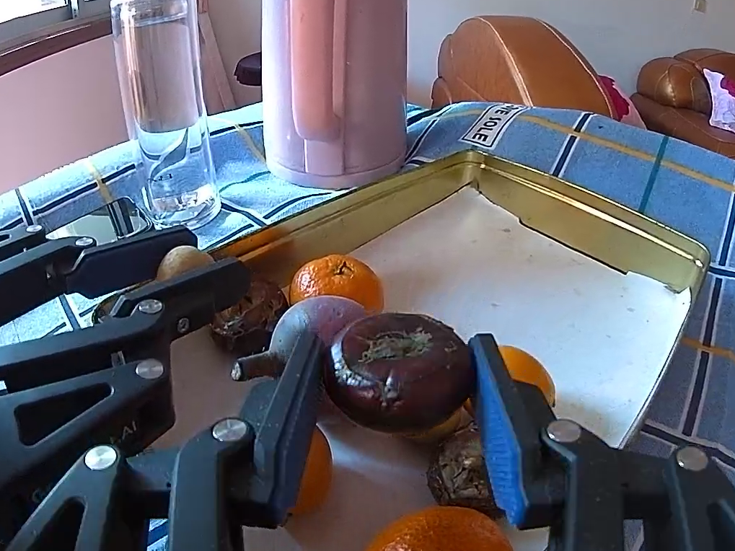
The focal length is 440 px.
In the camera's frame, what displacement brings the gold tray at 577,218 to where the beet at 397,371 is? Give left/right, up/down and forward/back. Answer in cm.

12.5 cm to the left; 4.1 cm down; 18.5 cm back

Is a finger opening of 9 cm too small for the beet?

no

